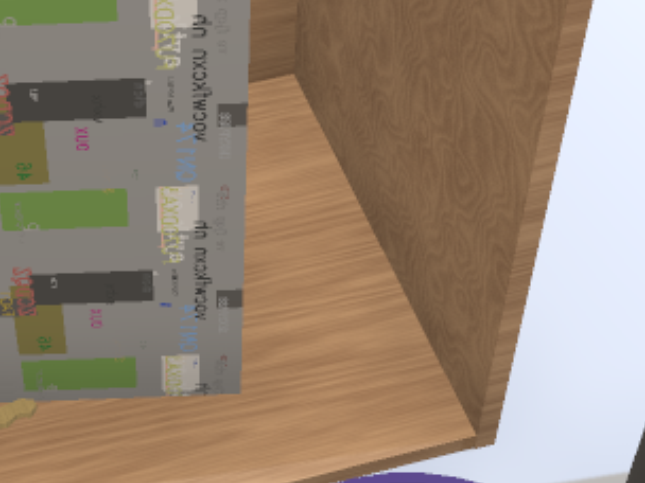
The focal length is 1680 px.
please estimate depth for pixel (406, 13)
48 centimeters

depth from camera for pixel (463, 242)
47 centimeters

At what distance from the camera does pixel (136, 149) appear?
42 centimeters

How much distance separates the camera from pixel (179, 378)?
50 centimeters

